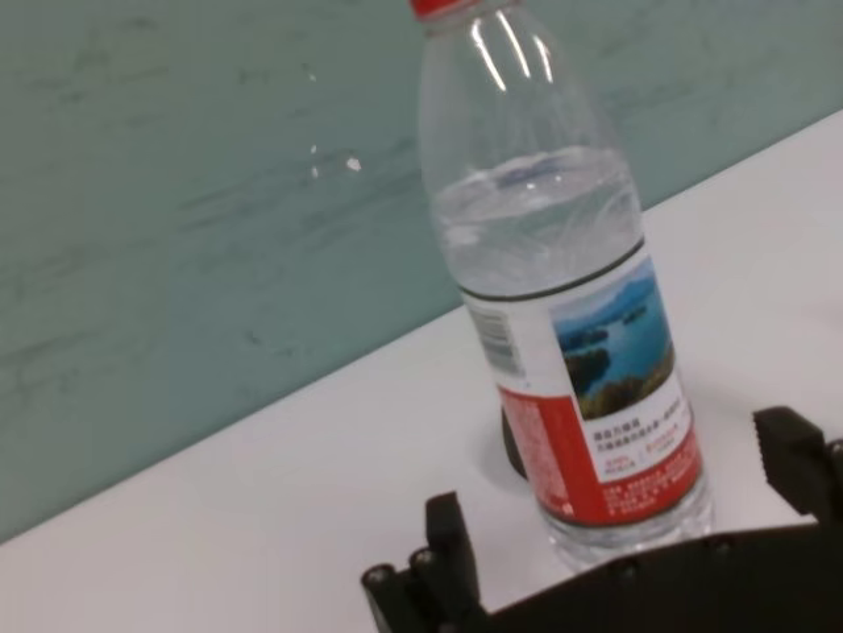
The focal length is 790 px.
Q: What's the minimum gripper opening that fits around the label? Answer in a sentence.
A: I'd put it at 57 mm.
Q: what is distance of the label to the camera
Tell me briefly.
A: About 241 mm from the camera.
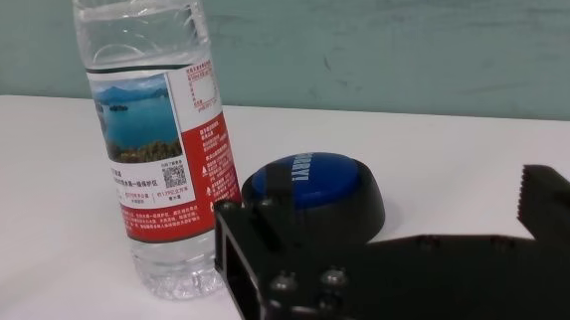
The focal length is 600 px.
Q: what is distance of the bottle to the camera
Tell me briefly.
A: About 274 mm from the camera.
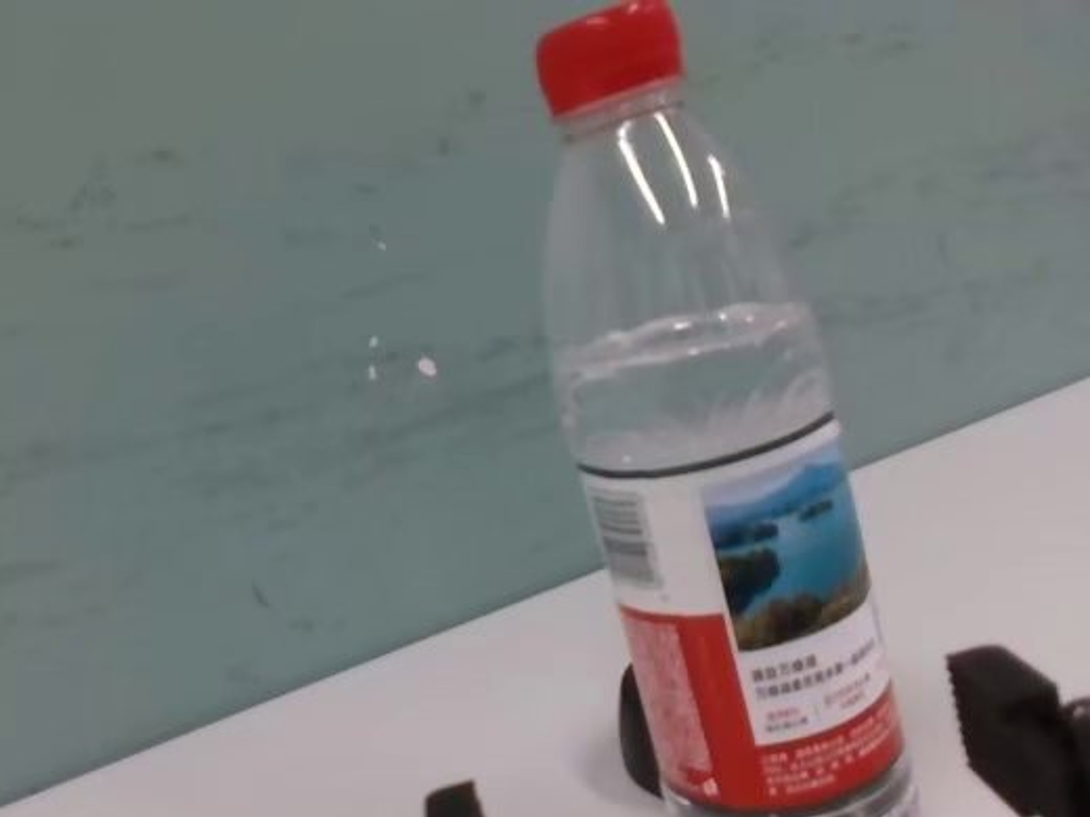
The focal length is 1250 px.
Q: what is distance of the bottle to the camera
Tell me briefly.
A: About 280 mm from the camera.
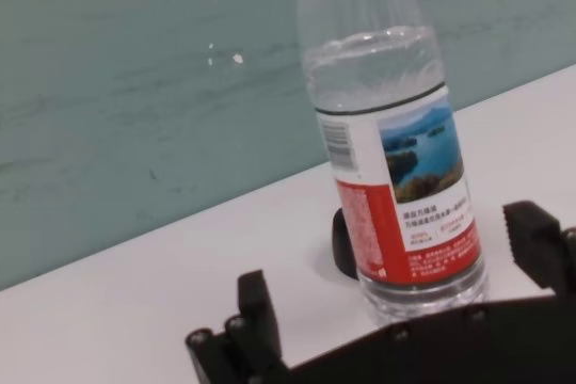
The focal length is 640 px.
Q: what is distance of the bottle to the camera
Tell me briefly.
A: About 279 mm from the camera.
